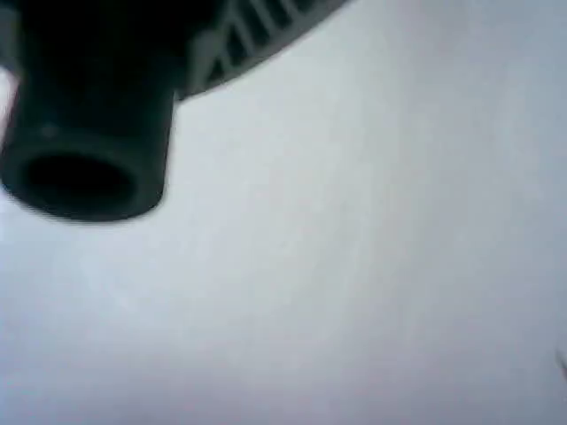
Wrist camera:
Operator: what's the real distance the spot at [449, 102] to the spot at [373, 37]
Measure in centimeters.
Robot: 4.7
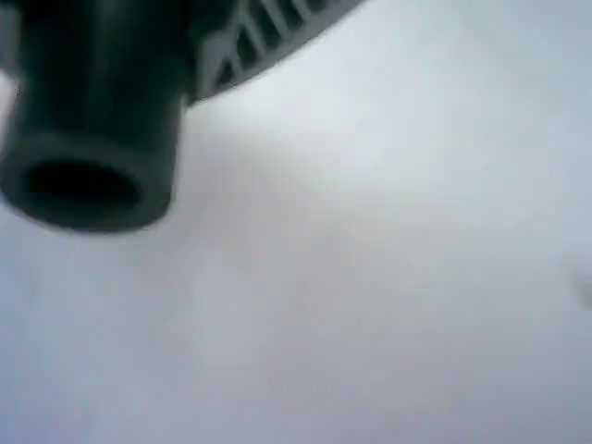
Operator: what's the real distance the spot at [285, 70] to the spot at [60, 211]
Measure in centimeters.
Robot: 8.4
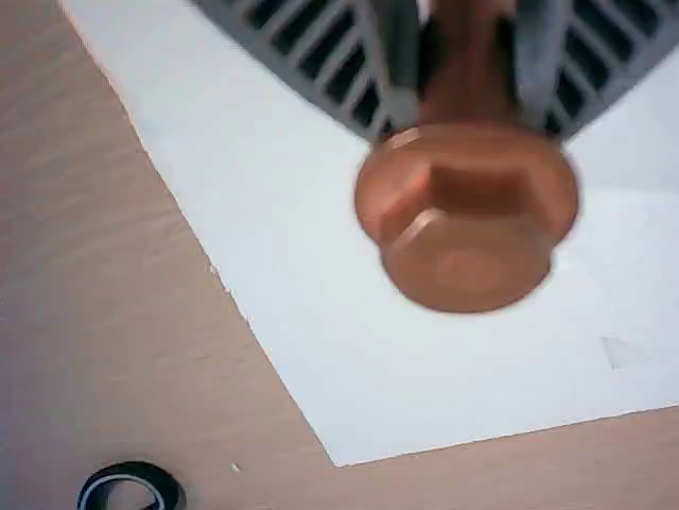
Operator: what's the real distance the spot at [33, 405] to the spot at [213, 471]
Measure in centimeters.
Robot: 8.7
